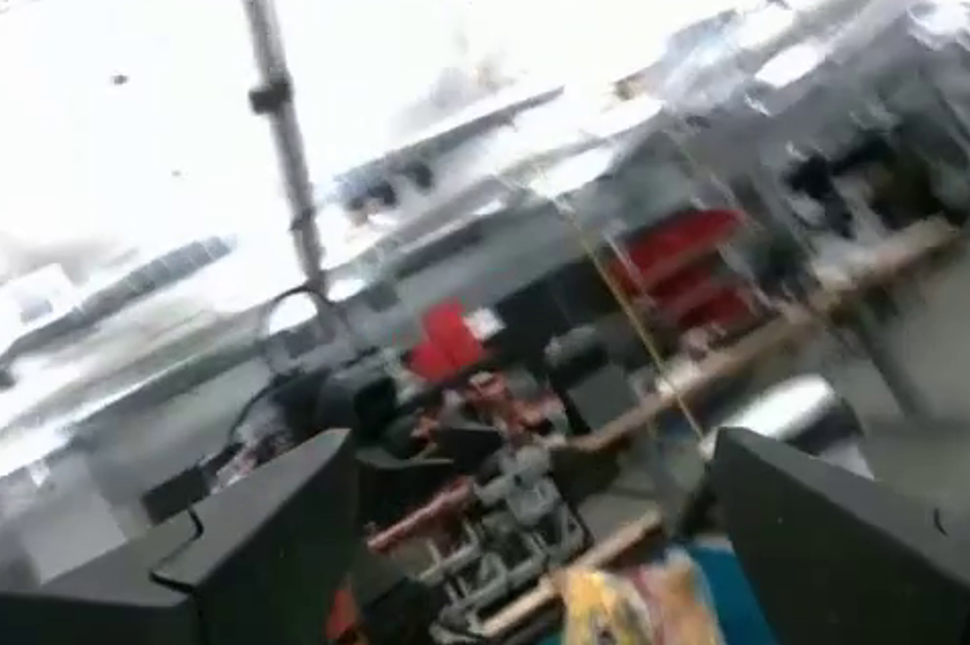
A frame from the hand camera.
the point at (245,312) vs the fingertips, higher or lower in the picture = higher
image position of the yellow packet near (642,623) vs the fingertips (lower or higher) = lower
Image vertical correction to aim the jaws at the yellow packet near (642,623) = down
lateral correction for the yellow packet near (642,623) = right
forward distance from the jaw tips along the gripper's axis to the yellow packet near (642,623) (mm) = 272
